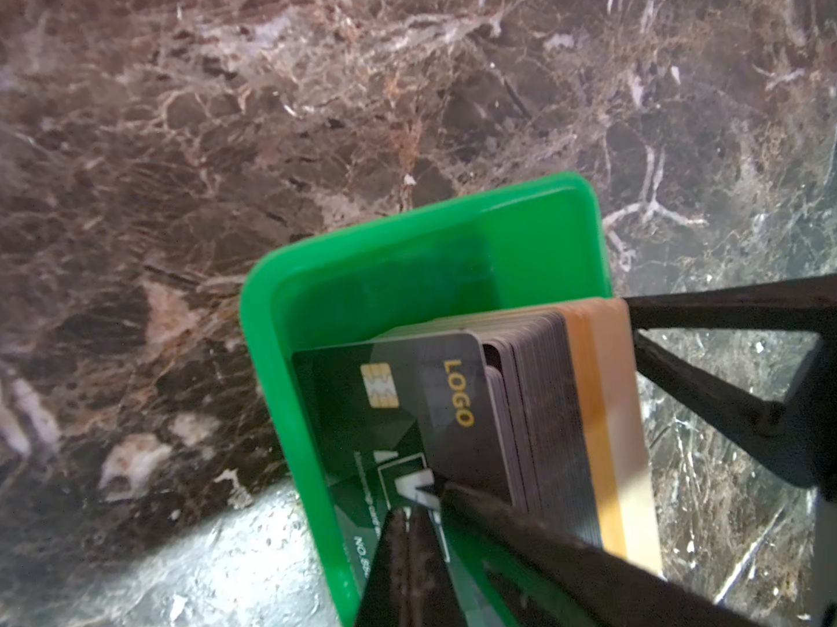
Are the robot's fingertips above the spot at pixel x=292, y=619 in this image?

Yes.

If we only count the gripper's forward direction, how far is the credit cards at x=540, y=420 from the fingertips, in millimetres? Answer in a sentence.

Moving straight along its axis, the tool tip reaches the level of the credit cards at x=540, y=420 after 10 millimetres.

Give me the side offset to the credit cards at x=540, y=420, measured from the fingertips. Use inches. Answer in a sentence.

The left/right gap between the gripper fingers and the credit cards at x=540, y=420 measures 1.3 inches right.

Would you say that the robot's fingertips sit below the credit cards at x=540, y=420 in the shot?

Yes.

